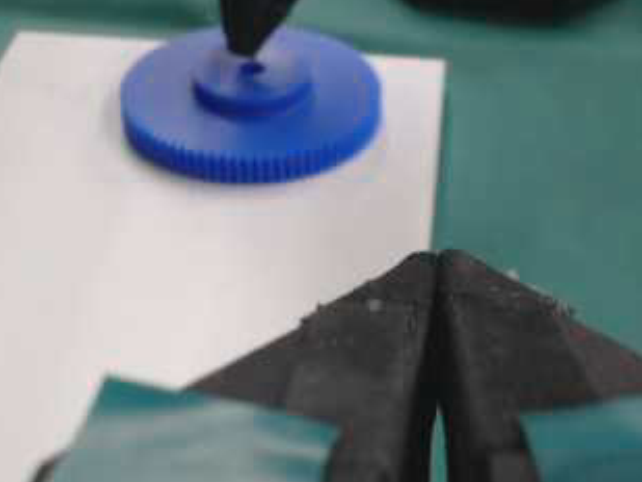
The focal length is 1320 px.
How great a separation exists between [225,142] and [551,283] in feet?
0.522

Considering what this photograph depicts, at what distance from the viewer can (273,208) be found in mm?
582

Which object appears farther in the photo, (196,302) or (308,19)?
(308,19)

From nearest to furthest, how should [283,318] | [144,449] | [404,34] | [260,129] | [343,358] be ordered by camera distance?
1. [144,449]
2. [343,358]
3. [283,318]
4. [260,129]
5. [404,34]

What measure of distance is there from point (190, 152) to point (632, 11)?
0.302m

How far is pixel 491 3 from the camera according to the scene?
0.746 metres

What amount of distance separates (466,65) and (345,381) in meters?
0.601

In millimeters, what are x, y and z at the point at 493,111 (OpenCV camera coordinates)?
(87, -65, 661)

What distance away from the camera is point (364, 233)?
0.569 metres

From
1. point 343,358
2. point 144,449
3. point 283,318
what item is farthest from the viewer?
point 283,318

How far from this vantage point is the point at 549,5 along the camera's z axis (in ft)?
2.438

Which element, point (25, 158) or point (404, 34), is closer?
point (25, 158)

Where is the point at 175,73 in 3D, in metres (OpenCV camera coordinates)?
(-0.070, -0.081, 0.644)

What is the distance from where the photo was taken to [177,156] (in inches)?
23.47

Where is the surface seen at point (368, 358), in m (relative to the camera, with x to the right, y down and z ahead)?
(0.004, 0.010, 0.115)

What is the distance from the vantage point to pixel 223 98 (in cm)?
60.7

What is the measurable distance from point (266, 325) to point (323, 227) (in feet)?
0.230

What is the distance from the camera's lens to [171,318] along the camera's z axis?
52.1 cm

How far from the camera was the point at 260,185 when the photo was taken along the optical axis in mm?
597

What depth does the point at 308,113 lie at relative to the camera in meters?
0.616

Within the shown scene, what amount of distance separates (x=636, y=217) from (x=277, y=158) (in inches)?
6.45

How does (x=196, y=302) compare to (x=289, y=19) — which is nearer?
(x=196, y=302)

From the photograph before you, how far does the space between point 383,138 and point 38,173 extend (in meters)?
0.160
